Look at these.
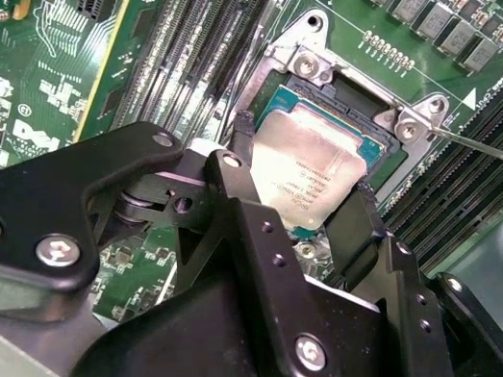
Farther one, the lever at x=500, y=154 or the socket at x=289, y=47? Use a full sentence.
Between the lever at x=500, y=154 and the socket at x=289, y=47, the one lying at greater depth is the socket.
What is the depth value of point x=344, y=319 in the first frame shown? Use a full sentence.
Along the camera's viewing axis, point x=344, y=319 in the first frame shown is 82 millimetres out.
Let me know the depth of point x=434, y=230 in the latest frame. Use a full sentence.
The depth of point x=434, y=230 in the latest frame is 169 millimetres.
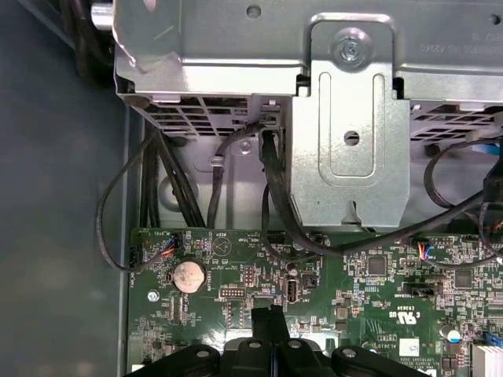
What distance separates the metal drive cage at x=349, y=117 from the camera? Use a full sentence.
Along the camera's viewing axis, the metal drive cage at x=349, y=117 is 126 millimetres out.
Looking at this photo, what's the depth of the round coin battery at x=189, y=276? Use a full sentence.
Measured from the camera, the round coin battery at x=189, y=276 is 198 millimetres away.
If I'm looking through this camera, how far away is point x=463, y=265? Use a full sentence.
Point x=463, y=265 is at a depth of 203 millimetres.
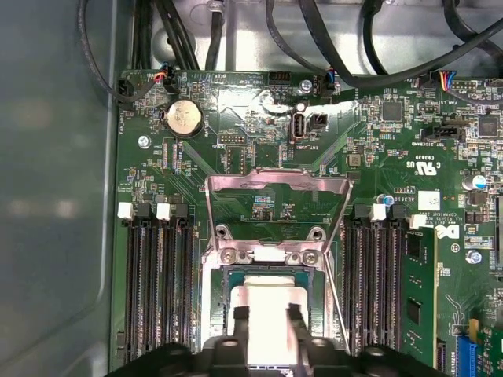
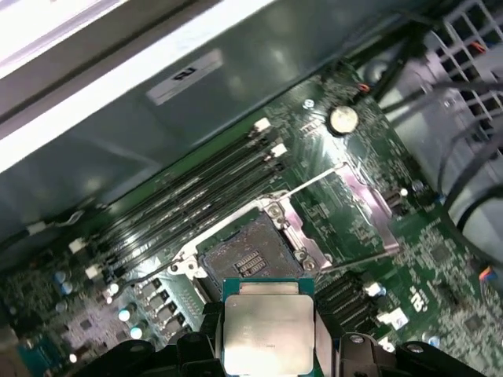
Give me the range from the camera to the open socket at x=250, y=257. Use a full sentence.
The photo places the open socket at x=250, y=257 at a depth of 223 millimetres.
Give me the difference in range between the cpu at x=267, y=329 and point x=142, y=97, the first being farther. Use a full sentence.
Seen from the camera, the cpu at x=267, y=329 lies further off than point x=142, y=97 by about 36 millimetres.
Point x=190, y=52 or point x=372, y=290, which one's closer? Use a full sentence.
The nearer to the camera, of point x=372, y=290 and point x=190, y=52, is point x=190, y=52.
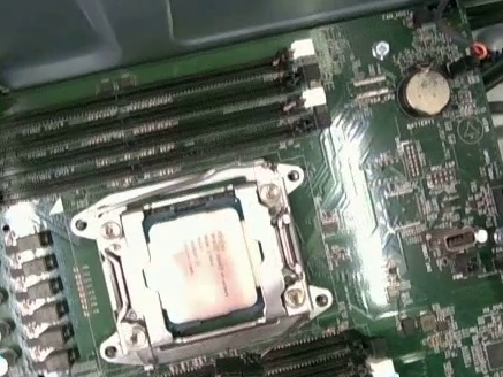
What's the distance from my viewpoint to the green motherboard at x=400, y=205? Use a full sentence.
The photo places the green motherboard at x=400, y=205 at a depth of 210 millimetres.
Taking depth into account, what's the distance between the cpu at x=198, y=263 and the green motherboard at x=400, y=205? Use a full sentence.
The distance separating the cpu at x=198, y=263 and the green motherboard at x=400, y=205 is roughly 94 millimetres.
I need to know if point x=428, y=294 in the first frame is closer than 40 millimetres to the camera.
no
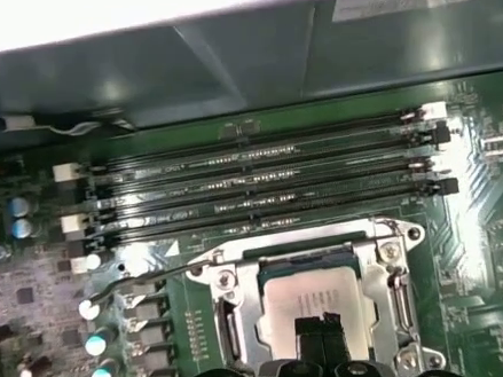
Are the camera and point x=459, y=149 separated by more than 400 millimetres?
no
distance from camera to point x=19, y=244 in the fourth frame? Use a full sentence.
Seen from the camera, point x=19, y=244 in the fourth frame lies at a depth of 178 millimetres.
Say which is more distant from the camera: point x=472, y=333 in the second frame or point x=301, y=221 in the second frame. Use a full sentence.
Out of point x=472, y=333 in the second frame and point x=301, y=221 in the second frame, the one further from the camera is point x=472, y=333 in the second frame.
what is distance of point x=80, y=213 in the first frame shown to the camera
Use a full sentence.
Point x=80, y=213 in the first frame shown sits 71 millimetres from the camera.
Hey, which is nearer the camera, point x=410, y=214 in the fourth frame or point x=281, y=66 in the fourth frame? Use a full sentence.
Looking at point x=410, y=214 in the fourth frame and point x=281, y=66 in the fourth frame, what sits nearer the lens is point x=281, y=66 in the fourth frame.
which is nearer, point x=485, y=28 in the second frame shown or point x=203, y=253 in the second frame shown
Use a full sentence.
Comparing point x=485, y=28 in the second frame shown and point x=203, y=253 in the second frame shown, the smaller distance from the camera belongs to point x=485, y=28 in the second frame shown.
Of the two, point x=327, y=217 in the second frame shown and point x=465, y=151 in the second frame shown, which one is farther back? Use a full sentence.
When point x=327, y=217 in the second frame shown and point x=465, y=151 in the second frame shown are compared by camera distance, the farther is point x=465, y=151 in the second frame shown.
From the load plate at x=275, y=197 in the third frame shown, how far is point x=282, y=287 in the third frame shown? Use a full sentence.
Measured in 3D, the distance from the load plate at x=275, y=197 in the third frame shown to point x=282, y=287 in the third frame shown is 51 millimetres.
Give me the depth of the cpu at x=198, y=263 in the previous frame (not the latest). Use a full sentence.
The range from the camera to the cpu at x=198, y=263 in the previous frame (not the latest) is 189 millimetres.
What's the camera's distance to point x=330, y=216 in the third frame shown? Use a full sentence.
The depth of point x=330, y=216 in the third frame shown is 182 millimetres.
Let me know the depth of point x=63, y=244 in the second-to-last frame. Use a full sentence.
Relative to the camera, point x=63, y=244 in the second-to-last frame sits at a depth of 190 millimetres.
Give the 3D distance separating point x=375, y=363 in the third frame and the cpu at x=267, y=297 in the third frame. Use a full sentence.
In the real scene, point x=375, y=363 in the third frame and the cpu at x=267, y=297 in the third frame are separated by 82 millimetres, point to point.
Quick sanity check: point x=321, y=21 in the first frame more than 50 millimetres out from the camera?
yes
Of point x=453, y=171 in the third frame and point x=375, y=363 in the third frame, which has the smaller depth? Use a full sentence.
Of point x=453, y=171 in the third frame and point x=375, y=363 in the third frame, nearest the camera position is point x=375, y=363 in the third frame.
